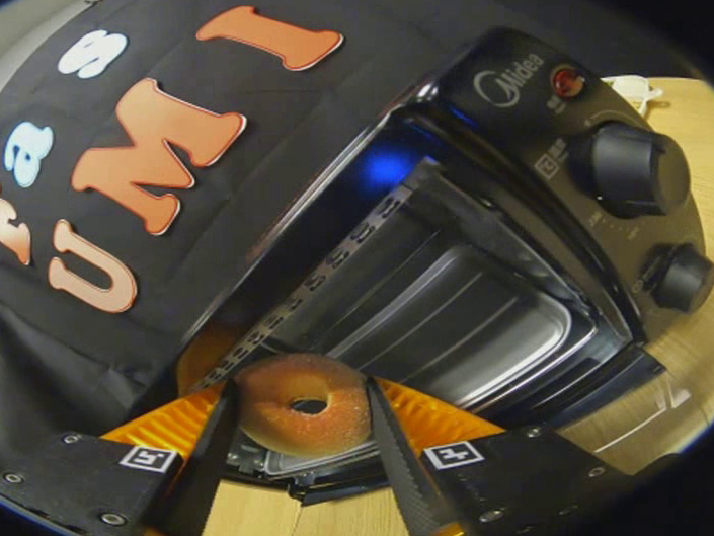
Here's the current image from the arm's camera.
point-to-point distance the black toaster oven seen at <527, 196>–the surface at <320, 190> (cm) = 7.2
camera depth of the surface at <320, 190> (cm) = 9.6
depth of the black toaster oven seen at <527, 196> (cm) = 10.2
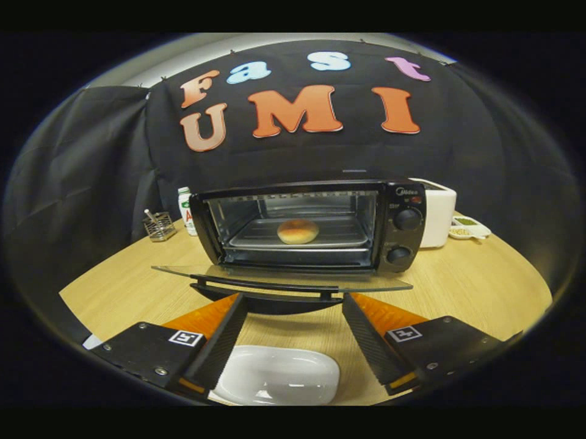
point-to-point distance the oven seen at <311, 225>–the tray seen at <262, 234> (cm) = 9.9
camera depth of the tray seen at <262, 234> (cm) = 38.6
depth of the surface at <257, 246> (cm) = 34.3
